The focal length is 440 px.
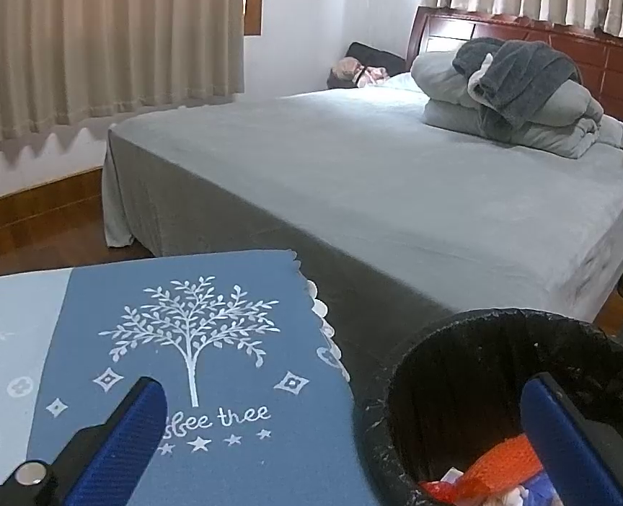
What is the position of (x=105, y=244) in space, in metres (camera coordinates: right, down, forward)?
(-0.901, -0.036, 1.786)

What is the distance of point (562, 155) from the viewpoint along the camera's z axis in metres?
1.39

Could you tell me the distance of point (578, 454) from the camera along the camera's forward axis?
7.6cm

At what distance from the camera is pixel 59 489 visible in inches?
2.69

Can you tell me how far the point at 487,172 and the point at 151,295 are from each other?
0.97 metres

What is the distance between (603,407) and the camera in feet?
1.32

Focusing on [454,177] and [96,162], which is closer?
[454,177]

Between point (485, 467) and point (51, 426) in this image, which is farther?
point (485, 467)

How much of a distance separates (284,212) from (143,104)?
158.0cm

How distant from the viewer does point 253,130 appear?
4.842ft

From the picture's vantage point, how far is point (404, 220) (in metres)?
0.84

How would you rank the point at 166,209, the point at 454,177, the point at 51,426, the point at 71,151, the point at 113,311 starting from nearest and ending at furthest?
1. the point at 51,426
2. the point at 113,311
3. the point at 454,177
4. the point at 166,209
5. the point at 71,151

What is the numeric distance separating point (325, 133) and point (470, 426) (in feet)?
3.89

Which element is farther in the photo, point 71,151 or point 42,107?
point 71,151

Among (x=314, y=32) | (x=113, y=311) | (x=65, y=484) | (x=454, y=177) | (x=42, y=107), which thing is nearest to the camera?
(x=65, y=484)

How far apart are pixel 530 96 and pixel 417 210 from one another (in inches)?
32.91

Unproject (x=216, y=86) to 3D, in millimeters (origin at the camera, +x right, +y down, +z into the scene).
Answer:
(-548, -939, 2351)

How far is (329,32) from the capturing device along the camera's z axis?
112.67 inches

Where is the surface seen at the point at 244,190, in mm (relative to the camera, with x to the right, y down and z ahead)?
(-163, -149, 1051)

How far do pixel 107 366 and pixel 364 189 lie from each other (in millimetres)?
716

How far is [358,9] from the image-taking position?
115.22 inches

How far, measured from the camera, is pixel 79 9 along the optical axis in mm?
1670

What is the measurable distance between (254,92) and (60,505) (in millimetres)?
2805
